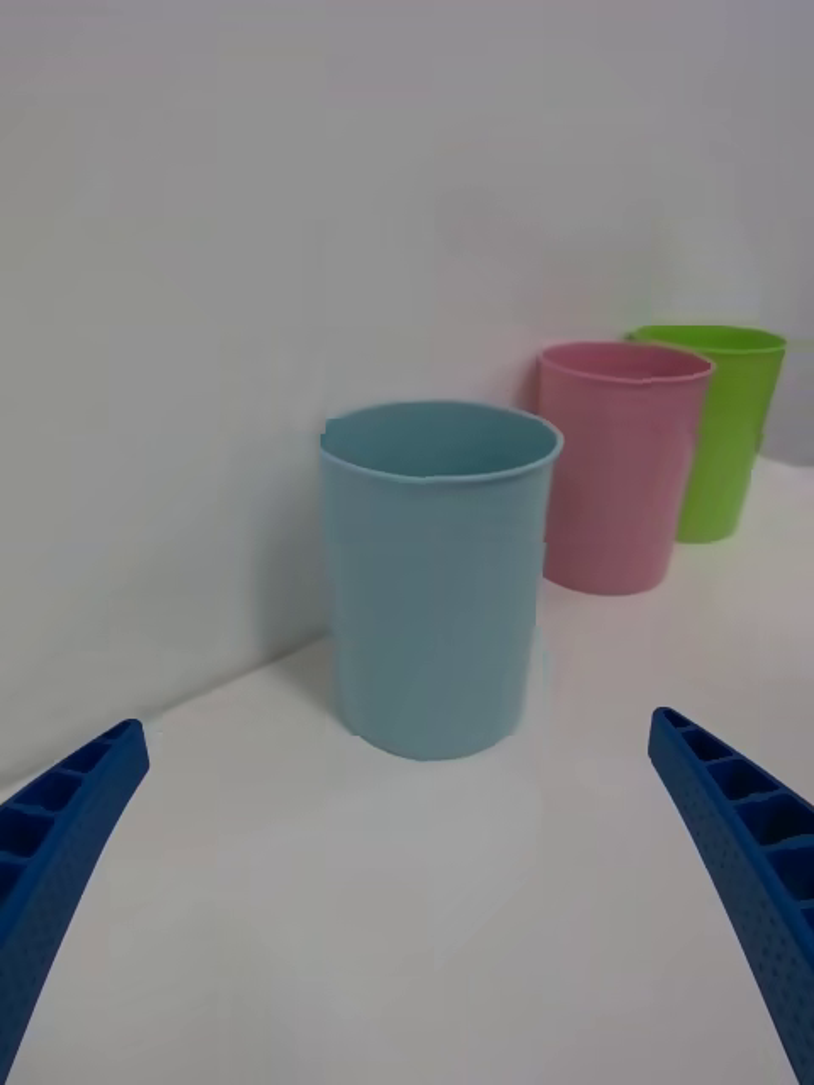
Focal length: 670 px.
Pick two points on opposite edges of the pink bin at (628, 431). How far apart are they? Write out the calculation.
Real size ≈ 26.7 cm
Edges: (625, 343), (625, 594)
Apparent size = 594 - 343 = 251 px
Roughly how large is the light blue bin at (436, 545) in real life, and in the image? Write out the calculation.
Real size ≈ 26.8 cm
Edges: (441, 402), (441, 758)
Apparent size = 758 - 402 = 356 px
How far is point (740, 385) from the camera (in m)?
0.687
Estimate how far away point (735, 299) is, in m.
0.897
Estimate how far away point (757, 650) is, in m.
0.593
